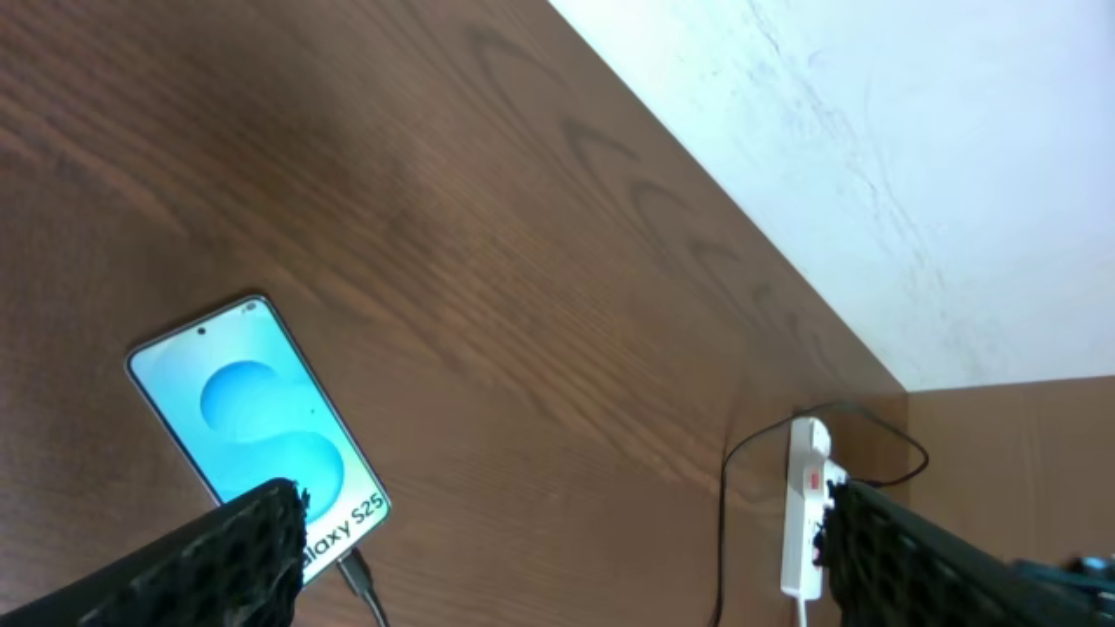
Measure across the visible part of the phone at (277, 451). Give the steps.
True size ≈ 14.2 cm
Edge pixels: (189, 324), (346, 550)
Size in pixels = sqrt((346 - 189)^2 + (550 - 324)^2) = 275 px
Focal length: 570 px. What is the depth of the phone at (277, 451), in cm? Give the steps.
Distance = focal length * true size / size in pixels = 570 * 14.2 / 275 = 29.4 cm
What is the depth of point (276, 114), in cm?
32.5
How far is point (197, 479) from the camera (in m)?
0.272
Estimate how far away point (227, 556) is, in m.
0.077
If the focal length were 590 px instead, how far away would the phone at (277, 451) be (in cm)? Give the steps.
Distance = focal length * true size / size in pixels = 590 * 14.2 / 275 = 30.5 cm
